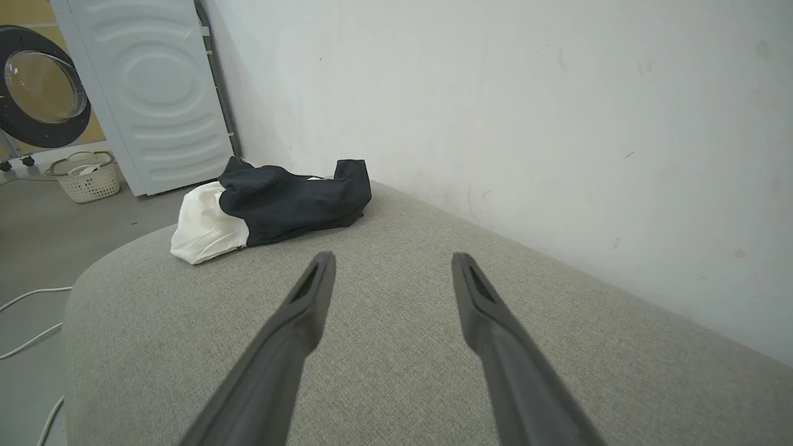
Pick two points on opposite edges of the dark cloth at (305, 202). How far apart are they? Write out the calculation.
Real size ≈ 19.0 cm
Endpoints: (219, 201), (366, 204)
Size in the image = √((366 - 219)² + (204 - 201)²) = 147 px
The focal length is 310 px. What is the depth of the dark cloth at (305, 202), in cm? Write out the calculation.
Depth = focal length × real size / size in the image = 310 × 19.0 / 147 = 40.1 cm
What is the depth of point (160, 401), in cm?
23.7
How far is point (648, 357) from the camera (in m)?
0.26
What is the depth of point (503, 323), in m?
0.08
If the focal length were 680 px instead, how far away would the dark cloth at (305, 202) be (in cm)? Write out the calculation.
Depth = focal length × real size / size in the image = 680 × 19.0 / 147 = 87.9 cm
